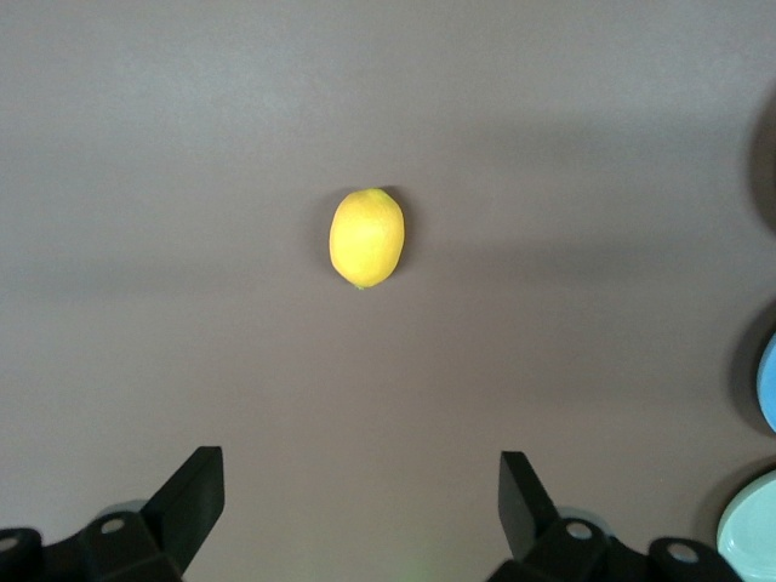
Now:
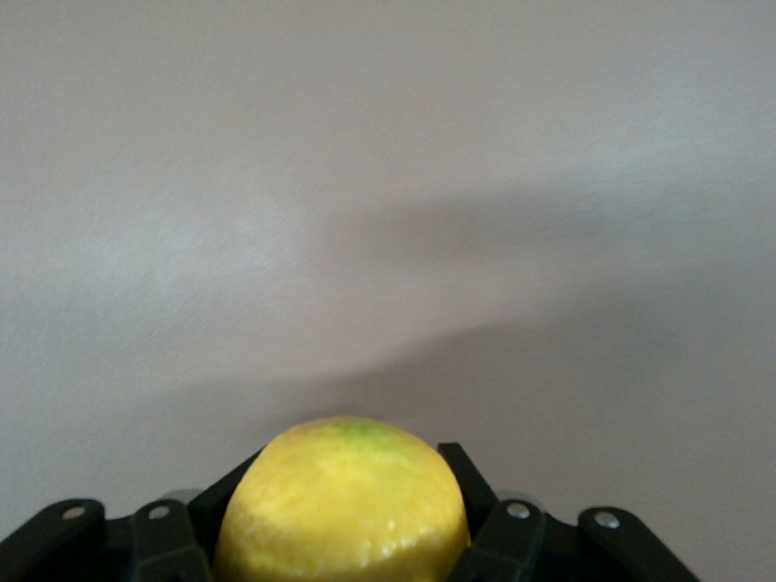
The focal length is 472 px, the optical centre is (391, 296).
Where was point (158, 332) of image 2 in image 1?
[350, 115]
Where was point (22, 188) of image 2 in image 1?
[292, 19]
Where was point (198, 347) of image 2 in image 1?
[370, 126]
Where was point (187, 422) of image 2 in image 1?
[357, 168]
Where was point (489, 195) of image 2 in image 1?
[543, 65]
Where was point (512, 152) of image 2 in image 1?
[562, 40]
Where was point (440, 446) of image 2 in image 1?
on the gripper
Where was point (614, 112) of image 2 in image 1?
[625, 24]
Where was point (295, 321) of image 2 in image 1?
[424, 121]
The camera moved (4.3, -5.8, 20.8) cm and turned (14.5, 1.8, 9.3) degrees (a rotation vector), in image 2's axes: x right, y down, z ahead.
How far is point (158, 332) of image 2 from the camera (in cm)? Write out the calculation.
Same point in image 1: (350, 115)
Lens distortion: small
Without the rotation = (350, 115) rotated by (-14.5, -1.8, -9.3) degrees = (320, 251)
Disparity in x = 320 − 158 = 162 px
Pixels from centre = 320 − 391 = -71 px
Depth = (focal length × move right − pixels from centre × move ahead) ÷ disparity = (472 × 4.3 − (-71) × 20.8) ÷ 162 = (2029.6 − (-1476.8)) ÷ 162 = 3506.4 ÷ 162 = 21.6 cm
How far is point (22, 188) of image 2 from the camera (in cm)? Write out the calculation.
Same point in image 1: (292, 19)
Lens distortion: small
Without the rotation = (292, 19) rotated by (-14.5, -1.8, -9.3) degrees = (257, 178)
Disparity in x = 257 − 22 = 235 px
Pixels from centre = 257 − 391 = -134 px
Depth = (focal length × move right − pixels from centre × move ahead) ÷ disparity = (472 × 4.3 − (-134) × 20.8) ÷ 235 = (2029.6 − (-2787.2)) ÷ 235 = 4816.8 ÷ 235 = 20.5 cm
